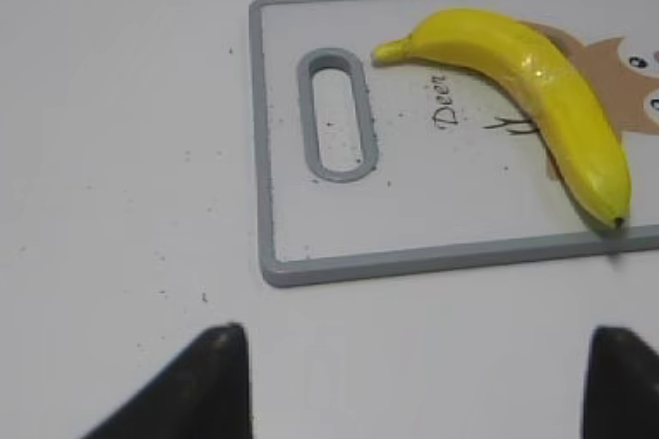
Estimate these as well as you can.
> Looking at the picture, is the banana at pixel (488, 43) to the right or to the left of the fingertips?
right
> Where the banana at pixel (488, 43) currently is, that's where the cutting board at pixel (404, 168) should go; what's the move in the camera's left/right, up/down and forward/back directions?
right 4.8cm / up 7.1cm / forward 3.0cm
